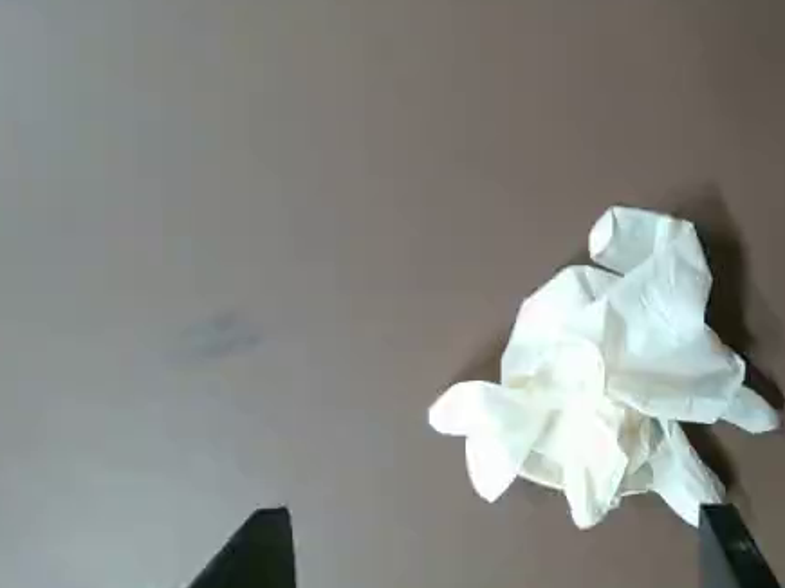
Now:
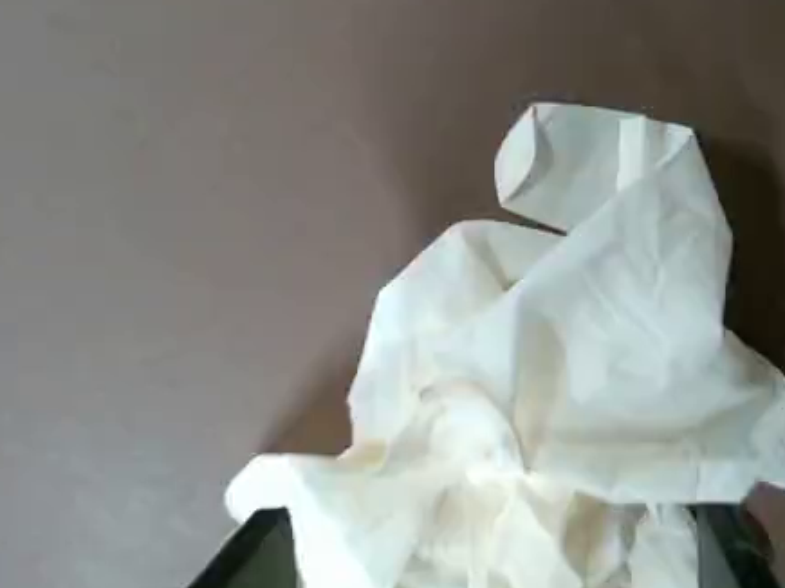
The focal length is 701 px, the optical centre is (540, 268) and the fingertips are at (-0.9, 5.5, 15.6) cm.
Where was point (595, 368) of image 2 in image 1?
[638, 343]
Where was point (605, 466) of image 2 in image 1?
[643, 393]
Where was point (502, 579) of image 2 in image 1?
[583, 457]
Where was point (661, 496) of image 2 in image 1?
[671, 415]
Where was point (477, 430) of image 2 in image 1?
[578, 370]
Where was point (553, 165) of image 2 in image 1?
[620, 238]
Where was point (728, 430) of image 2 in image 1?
[709, 384]
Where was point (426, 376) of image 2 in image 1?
[557, 337]
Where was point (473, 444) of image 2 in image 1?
[574, 378]
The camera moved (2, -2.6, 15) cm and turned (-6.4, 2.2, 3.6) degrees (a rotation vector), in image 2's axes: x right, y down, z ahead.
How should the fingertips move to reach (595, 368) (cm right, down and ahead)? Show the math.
In image 1: (638, 343)
Lens distortion: small
Corrected for the turn = (638, 343) rotated by (6.4, -2.2, -3.6) degrees = (612, 259)
Shift in y = 259 - 368 = -109 px
Pixels from centre = 259 - 268 = -9 px
Depth = (focal length * move down - pixels from centre * move ahead) / shift = (701 * (-2.6) - (-9) * 15) / (-109) = (-1822.6 - (-135)) / (-109) = -1687.6 / (-109) = 15.5 cm
Right of the camera = (x - centre x) * depth / focal length = (595 - 540) * 15.5 / 701 = 1.2 cm
Down from the camera = (y - centre y) * depth / focal length = (368 - 268) * 15.5 / 701 = 2.2 cm
From the fingertips = (right, down, depth) - fingertips = (1.2, 2.2, 15.5) - (-0.9, 5.5, 15.6) = (2.1, -3.3, -0.1) cm
Would closing now pinch that exact spot? no
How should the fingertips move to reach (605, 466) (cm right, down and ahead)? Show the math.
In image 1: (643, 393)
Lens distortion: small
Corrected for the turn = (643, 393) rotated by (6.4, -2.2, -3.6) degrees = (620, 307)
Shift in y = 307 - 466 = -159 px
Pixels from centre = 307 - 268 = 39 px
Depth = (focal length * move down - pixels from centre * move ahead) / shift = (701 * (-2.6) - 39 * 15) / (-159) = (-1822.6 - 585) / (-159) = -2407.6 / (-159) = 15.1 cm
Right of the camera = (x - centre x) * depth / focal length = (605 - 540) * 15.1 / 701 = 1.4 cm
Down from the camera = (y - centre y) * depth / focal length = (466 - 268) * 15.1 / 701 = 4.3 cm
From the fingertips = (right, down, depth) - fingertips = (1.4, 4.3, 15.1) - (-0.9, 5.5, 15.6) = (2.3, -1.2, -0.5) cm
Would closing now pinch that exact spot? maybe
